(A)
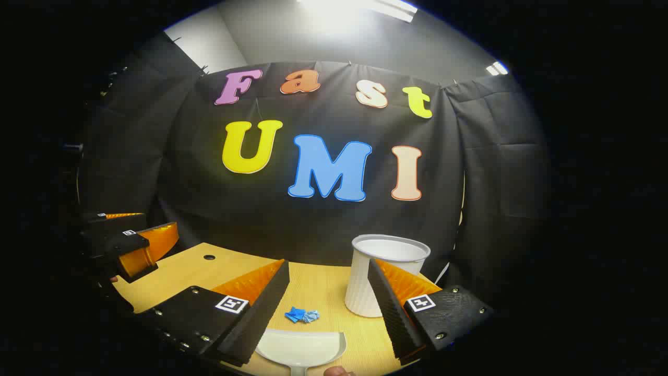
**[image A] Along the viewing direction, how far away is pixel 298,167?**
Its depth is about 64.4 centimeters.

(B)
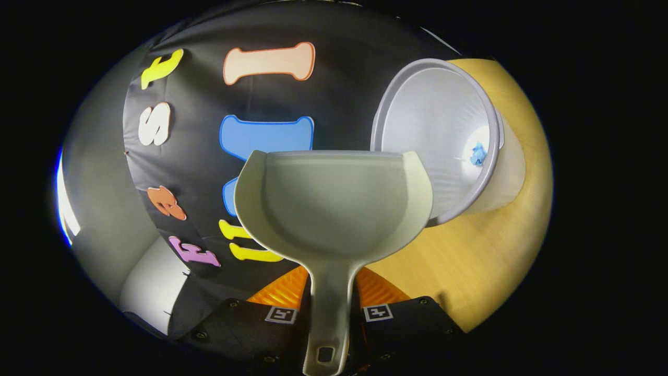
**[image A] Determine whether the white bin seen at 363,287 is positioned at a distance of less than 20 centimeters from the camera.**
No.

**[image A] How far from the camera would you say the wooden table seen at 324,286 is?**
About 50.0 centimeters from the camera.

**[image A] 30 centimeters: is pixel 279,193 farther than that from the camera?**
Yes.

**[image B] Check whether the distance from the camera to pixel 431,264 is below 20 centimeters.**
No.

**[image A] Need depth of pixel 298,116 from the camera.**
63.4 centimeters, roughly.

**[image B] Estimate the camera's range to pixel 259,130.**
48.8 centimeters.

